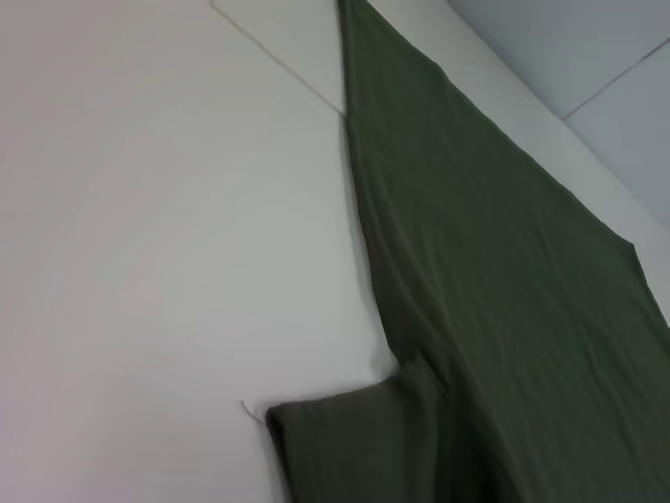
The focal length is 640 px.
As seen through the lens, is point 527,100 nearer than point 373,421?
No

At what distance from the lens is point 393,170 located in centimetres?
42.2

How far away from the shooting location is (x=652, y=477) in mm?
444

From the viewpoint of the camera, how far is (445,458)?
27.2cm

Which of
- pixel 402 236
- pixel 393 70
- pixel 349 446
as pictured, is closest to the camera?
pixel 349 446

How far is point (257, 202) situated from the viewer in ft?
0.96

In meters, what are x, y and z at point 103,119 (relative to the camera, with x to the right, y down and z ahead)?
(-0.087, -0.053, 0.249)

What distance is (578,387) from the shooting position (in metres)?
0.44

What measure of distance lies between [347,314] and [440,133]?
290 millimetres

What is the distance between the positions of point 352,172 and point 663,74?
0.86 metres

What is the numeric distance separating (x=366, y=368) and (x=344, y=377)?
18 mm

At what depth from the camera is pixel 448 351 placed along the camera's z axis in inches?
11.95

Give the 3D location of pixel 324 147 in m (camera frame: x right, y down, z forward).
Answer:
(-0.002, -0.064, 0.377)

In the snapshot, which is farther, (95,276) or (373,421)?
(373,421)

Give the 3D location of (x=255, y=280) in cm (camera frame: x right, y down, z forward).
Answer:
(-2.9, 1.0, 26.0)

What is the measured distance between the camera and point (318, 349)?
0.26m

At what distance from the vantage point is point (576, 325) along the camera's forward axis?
51.3cm

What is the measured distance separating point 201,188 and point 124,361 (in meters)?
0.10

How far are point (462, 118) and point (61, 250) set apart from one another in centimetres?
47.3

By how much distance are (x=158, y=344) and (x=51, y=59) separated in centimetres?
12.4

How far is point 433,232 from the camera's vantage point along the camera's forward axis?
16.23 inches

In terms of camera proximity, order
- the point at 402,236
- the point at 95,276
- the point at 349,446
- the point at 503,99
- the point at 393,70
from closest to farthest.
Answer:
the point at 95,276
the point at 349,446
the point at 402,236
the point at 393,70
the point at 503,99
